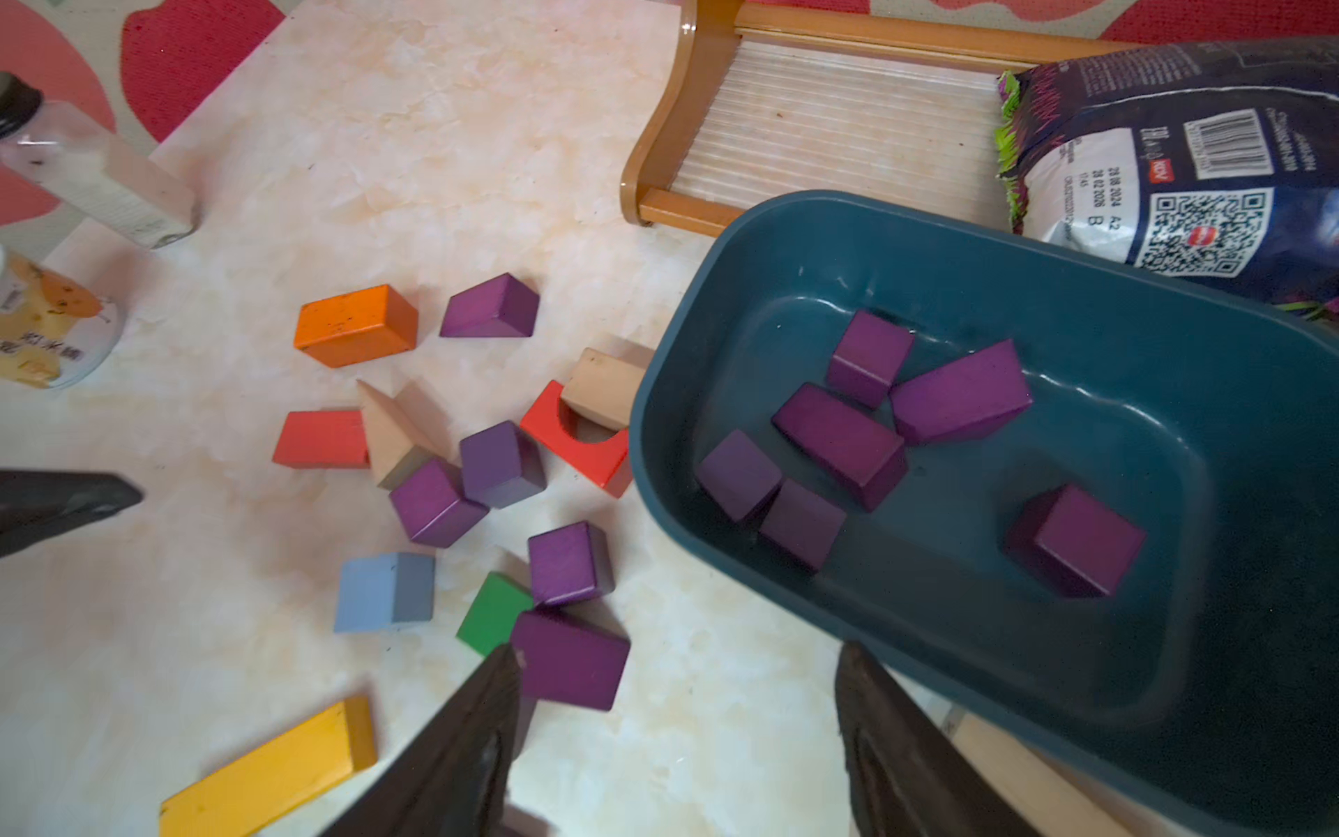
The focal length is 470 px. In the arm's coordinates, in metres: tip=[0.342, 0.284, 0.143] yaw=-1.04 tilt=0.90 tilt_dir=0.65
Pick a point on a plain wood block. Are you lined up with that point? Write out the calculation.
Plain wood block: at (607, 379)
Where the gripper would land if lowered straight down: (716, 649)
Gap right in the picture: about -0.051 m
Gap up in the picture: about 0.115 m
Picture right, in the arm's axes = (cos(yaw), sin(yaw)) = (cos(-1.04), sin(-1.04)) = (0.506, -0.862)
Picture up, in the arm's axes = (-sin(yaw), cos(yaw)) = (0.862, 0.506)
Move = gap right * picture right + gap up * picture up = -0.051 * (0.506, -0.862) + 0.115 * (0.862, 0.506) = (0.073, 0.102) m
New position = tip + move = (0.342, 0.284) + (0.073, 0.102) = (0.415, 0.386) m
Distance to move = sqrt(0.073^2 + 0.102^2) = 0.125 m
Lined up (within 0.02 m)? 0.125 >= 0.02, so no
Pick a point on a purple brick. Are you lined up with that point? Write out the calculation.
Purple brick: at (848, 443)
Where the gripper would land if lowered straight down: (716, 649)
Gap right in the picture: about 0.064 m
Gap up in the picture: about 0.082 m
Picture right, in the arm's axes = (cos(yaw), sin(yaw)) = (cos(-1.04), sin(-1.04)) = (0.506, -0.862)
Picture up, in the arm's axes = (-sin(yaw), cos(yaw)) = (0.862, 0.506)
Move = gap right * picture right + gap up * picture up = 0.064 * (0.506, -0.862) + 0.082 * (0.862, 0.506) = (0.103, -0.014) m
New position = tip + move = (0.342, 0.284) + (0.103, -0.014) = (0.445, 0.270) m
Distance to move = sqrt(0.103^2 + (-0.014)^2) = 0.104 m
Lined up (within 0.02 m)? 0.104 >= 0.02, so no
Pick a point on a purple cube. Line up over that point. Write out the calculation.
Purple cube: at (1071, 542)
Where the gripper would land if lowered straight down: (716, 649)
Gap right in the picture: about 0.139 m
Gap up in the picture: about 0.038 m
Picture right, in the arm's axes = (cos(yaw), sin(yaw)) = (cos(-1.04), sin(-1.04)) = (0.506, -0.862)
Picture up, in the arm's axes = (-sin(yaw), cos(yaw)) = (0.862, 0.506)
Move = gap right * picture right + gap up * picture up = 0.139 * (0.506, -0.862) + 0.038 * (0.862, 0.506) = (0.103, -0.101) m
New position = tip + move = (0.342, 0.284) + (0.103, -0.101) = (0.445, 0.183) m
Distance to move = sqrt(0.103^2 + (-0.101)^2) = 0.144 m
Lined up already (within 0.02 m)? 0.144 >= 0.02, so no
